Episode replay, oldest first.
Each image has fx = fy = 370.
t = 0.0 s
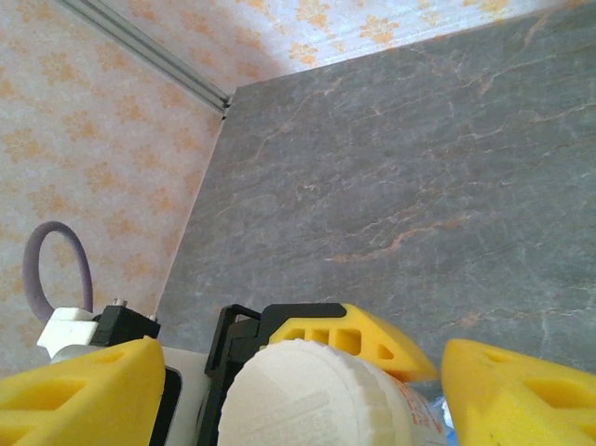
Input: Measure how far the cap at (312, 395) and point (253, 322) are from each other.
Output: Roughly 8.6 centimeters.
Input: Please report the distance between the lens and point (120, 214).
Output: 70.2 centimeters, roughly.
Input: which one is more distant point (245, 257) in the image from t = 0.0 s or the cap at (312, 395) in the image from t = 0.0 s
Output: Point (245, 257) in the image from t = 0.0 s is more distant.
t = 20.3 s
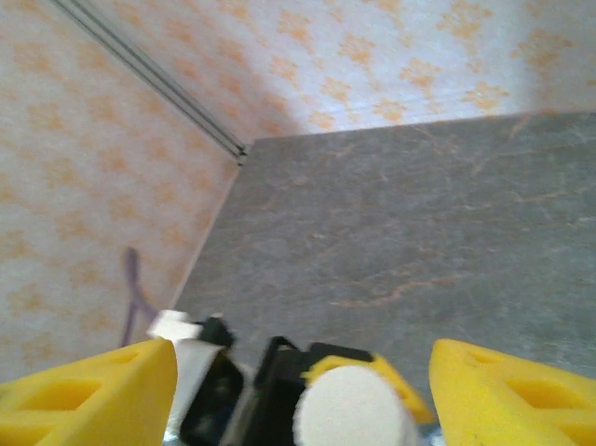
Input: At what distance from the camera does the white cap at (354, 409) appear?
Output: It's 13.4 centimeters away.
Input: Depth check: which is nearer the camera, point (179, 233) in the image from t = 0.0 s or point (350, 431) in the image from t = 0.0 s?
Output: Point (350, 431) in the image from t = 0.0 s is the nearer one.
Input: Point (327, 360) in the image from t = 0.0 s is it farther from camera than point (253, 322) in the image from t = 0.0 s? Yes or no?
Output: no
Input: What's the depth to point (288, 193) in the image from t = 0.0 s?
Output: Roughly 56.0 centimeters from the viewpoint.
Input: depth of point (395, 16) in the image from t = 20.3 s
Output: Estimated at 44.2 centimeters.
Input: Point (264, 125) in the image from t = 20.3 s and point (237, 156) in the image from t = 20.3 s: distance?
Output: Looks like 15.0 centimeters.
